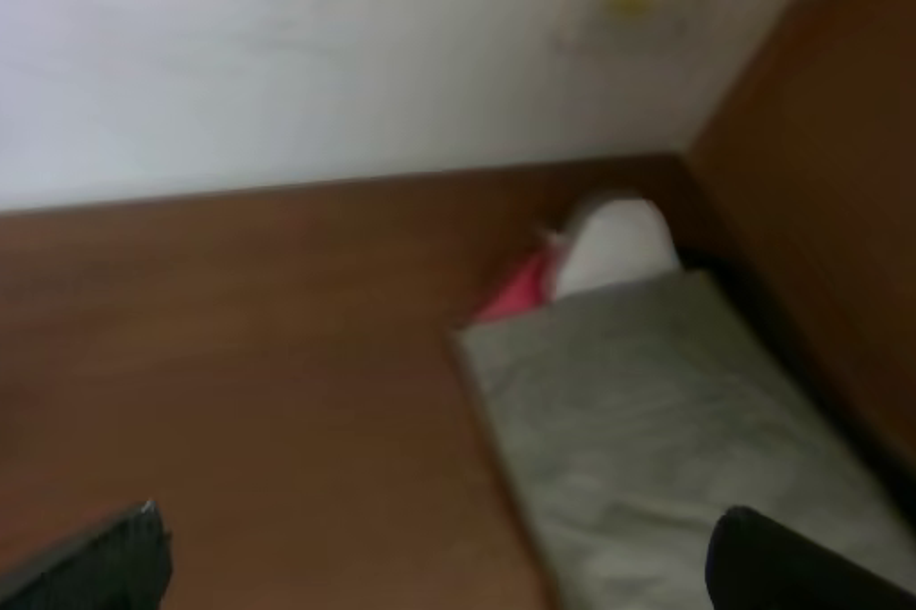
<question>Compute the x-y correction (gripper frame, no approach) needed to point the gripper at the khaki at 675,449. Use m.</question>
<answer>right by 0.164 m / down by 0.179 m</answer>
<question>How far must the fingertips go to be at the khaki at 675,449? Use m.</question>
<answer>0.355 m</answer>
